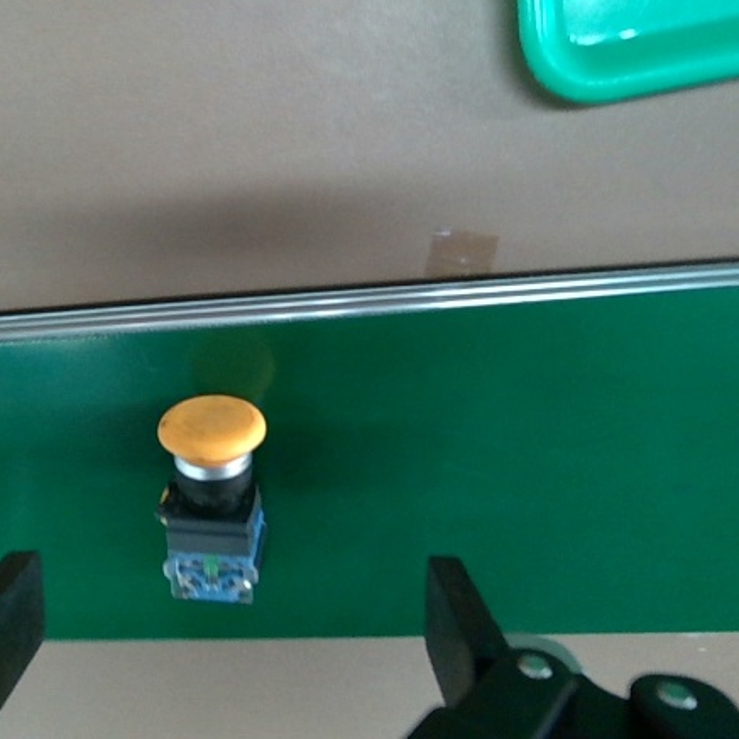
As viewed by the camera, the gripper fingers sit, relative to the yellow-capped button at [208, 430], on the right.
Sideways direction for the green tray at [629, 10] to reach alignment with the gripper, in image terms: left.
the on-screen vertical direction for getting the green tray at [629, 10] to the yellow-capped button is down
